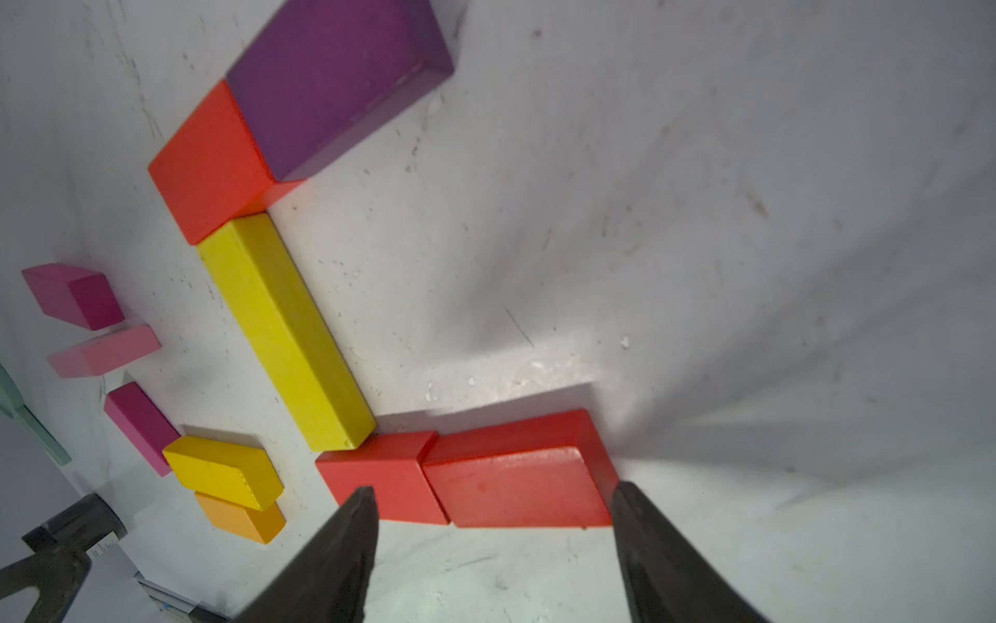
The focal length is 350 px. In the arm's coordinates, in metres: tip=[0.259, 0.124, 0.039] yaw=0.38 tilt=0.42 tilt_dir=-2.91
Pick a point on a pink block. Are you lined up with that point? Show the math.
Pink block: at (102, 351)
Where the gripper would land: (512, 464)
Error right in the picture ~ -0.226 m
Error up in the picture ~ -0.010 m, ignoring height (the point only appears above the landing spot because of the viewpoint)
Picture right, in the arm's axes = (cos(yaw), sin(yaw)) = (cos(0.38), sin(0.38)) = (0.929, 0.371)
Picture up, in the arm's axes = (-sin(yaw), cos(yaw)) = (-0.371, 0.929)
Move = error right * picture right + error up * picture up = -0.226 * (0.929, 0.371) + (-0.010) * (-0.371, 0.929) = (-0.206, -0.093) m
Target = tip + move = (0.259, 0.124) + (-0.206, -0.093) = (0.053, 0.031) m
Length of the move = sqrt((-0.206)**2 + (-0.093)**2) = 0.226 m
Lined up (within 0.02 m)? 0.226 >= 0.02, so no
